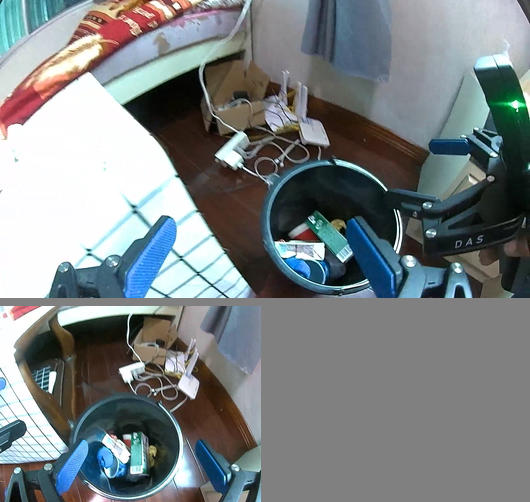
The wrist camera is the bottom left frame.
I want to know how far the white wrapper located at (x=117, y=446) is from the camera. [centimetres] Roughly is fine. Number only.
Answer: 38
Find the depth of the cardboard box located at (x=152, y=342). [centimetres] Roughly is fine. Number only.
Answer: 86
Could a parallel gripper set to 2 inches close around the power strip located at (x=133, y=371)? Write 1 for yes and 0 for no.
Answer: 0
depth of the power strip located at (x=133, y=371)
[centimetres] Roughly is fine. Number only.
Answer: 64
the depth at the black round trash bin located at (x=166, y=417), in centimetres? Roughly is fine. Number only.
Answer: 29
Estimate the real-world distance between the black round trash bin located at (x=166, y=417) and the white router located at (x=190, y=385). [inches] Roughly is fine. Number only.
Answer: 17
